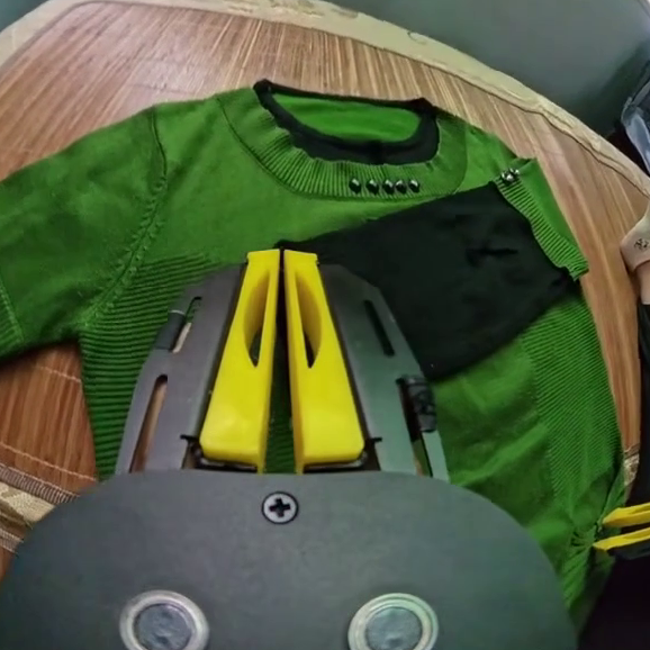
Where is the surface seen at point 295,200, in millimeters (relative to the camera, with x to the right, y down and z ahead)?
(-25, -110, 266)

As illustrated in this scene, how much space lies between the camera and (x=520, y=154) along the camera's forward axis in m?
0.43

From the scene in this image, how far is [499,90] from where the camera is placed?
1.650ft

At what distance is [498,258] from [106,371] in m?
0.38

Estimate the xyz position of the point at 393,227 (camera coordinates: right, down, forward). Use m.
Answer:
(0.065, -0.088, 0.284)

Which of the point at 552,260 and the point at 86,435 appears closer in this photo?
the point at 86,435

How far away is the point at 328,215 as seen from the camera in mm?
271

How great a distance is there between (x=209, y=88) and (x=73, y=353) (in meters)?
0.32

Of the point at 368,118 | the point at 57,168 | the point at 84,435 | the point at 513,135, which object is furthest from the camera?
the point at 513,135

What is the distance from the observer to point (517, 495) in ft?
0.82

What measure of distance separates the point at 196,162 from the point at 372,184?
0.17m

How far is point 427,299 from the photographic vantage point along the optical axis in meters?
0.27

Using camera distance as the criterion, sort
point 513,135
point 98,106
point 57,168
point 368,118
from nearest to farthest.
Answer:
point 57,168, point 98,106, point 368,118, point 513,135

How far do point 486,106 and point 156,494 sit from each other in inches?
26.56

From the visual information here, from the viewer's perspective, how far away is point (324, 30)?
38.9cm

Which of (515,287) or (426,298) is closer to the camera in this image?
(426,298)

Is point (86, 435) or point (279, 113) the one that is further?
point (279, 113)

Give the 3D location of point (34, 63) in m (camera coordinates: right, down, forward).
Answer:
(-0.388, -0.333, 0.201)

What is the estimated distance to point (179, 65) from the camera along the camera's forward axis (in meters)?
0.28

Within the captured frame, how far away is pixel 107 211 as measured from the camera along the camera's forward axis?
20.8 centimetres

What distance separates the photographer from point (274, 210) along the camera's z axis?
0.26 m

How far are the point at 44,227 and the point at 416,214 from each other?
345mm

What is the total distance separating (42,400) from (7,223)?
157 mm
